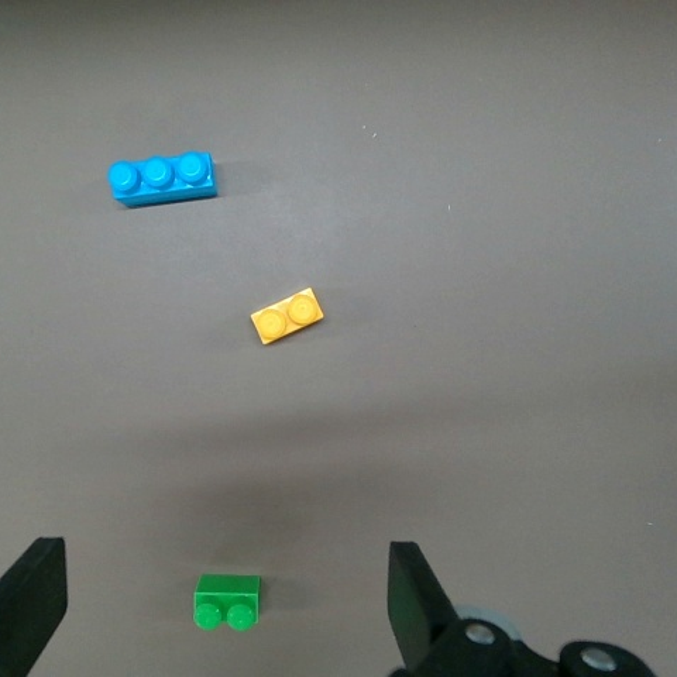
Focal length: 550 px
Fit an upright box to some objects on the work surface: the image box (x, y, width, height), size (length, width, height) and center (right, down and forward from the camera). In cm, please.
blue toy brick: [107, 151, 110, 56]; [9.4, 3.8, 5.1]; [-16.1, -14.7, 50.0] cm
yellow toy brick: [251, 288, 73, 56]; [6.1, 3.1, 4.4]; [-4.9, -2.2, 52.2] cm
green toy brick: [193, 574, 68, 58]; [6.3, 2.8, 5.7]; [-10.8, 25.8, 52.5] cm

